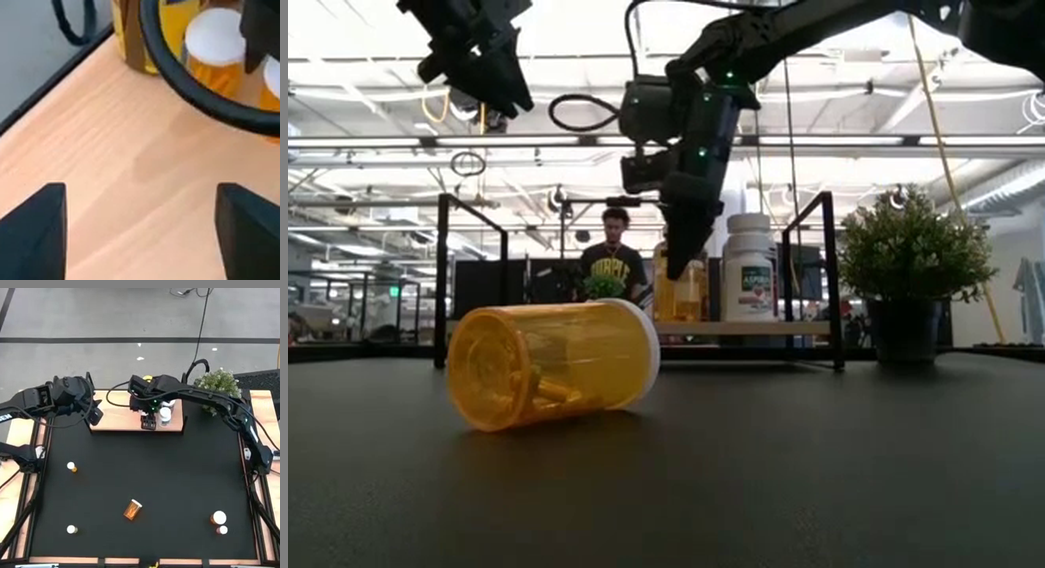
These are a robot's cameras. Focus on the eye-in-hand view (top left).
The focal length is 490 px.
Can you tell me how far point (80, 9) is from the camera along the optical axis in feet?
4.989

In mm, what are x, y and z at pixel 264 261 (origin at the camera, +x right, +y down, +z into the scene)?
(20, 20, 83)

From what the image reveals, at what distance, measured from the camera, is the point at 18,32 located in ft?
5.098

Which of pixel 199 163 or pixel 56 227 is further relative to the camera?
pixel 199 163

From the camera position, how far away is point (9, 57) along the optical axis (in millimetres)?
1506

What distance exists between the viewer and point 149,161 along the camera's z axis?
0.362 m

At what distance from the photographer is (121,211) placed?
344mm

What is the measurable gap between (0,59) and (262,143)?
4.213 feet

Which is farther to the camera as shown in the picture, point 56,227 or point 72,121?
point 72,121

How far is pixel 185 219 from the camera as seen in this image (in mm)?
341

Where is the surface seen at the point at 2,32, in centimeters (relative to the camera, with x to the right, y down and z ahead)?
(-45.6, -35.4, 155.8)

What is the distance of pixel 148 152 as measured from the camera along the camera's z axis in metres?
0.365

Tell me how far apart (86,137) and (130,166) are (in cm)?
4.1

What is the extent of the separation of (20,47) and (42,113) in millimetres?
1214

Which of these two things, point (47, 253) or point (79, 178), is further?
point (79, 178)

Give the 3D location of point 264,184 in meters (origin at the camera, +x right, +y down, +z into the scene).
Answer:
(0.086, 0.031, 0.352)

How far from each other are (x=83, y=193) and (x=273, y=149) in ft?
0.462

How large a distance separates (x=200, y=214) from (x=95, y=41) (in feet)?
0.585

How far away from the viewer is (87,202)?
1.140 ft

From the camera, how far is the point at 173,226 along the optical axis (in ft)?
1.112

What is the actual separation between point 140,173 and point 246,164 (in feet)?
0.248
